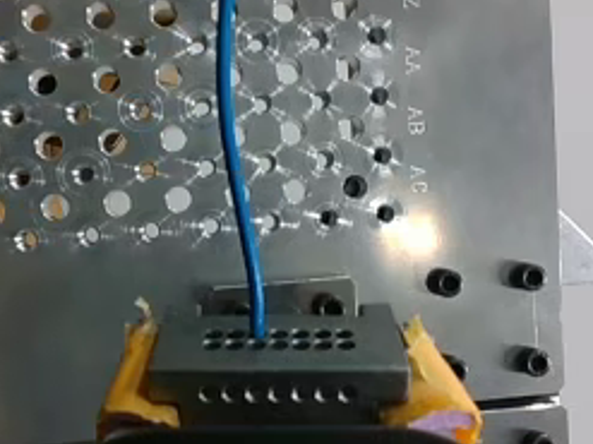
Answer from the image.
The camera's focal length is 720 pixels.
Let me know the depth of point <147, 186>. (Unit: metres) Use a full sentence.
The distance between the lens and point <147, 186> is 0.238 m.
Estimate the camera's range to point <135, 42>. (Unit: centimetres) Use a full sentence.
The depth of point <135, 42> is 23.8 cm.
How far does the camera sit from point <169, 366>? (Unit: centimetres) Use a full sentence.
In this image, the depth of point <169, 366> is roughly 11.4 cm.
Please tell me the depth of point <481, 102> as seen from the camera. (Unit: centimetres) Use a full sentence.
From the lens, point <481, 102> is about 25.5 cm away.
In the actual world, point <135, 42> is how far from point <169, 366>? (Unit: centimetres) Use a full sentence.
Point <135, 42> and point <169, 366> sit about 15.2 cm from each other.
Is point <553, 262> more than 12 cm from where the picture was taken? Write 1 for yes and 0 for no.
1
